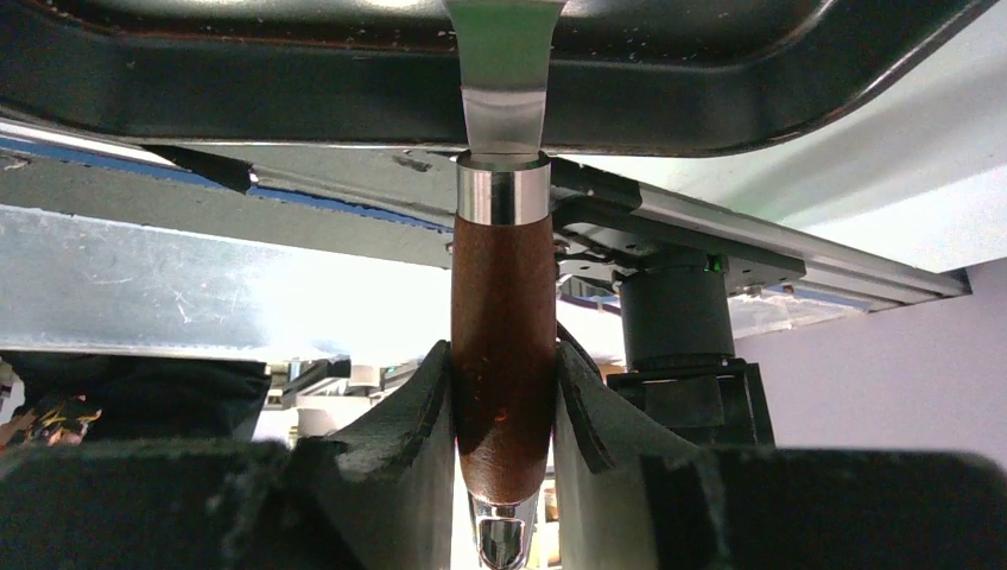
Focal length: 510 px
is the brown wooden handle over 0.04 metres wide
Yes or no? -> no
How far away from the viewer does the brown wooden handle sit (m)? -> 0.11
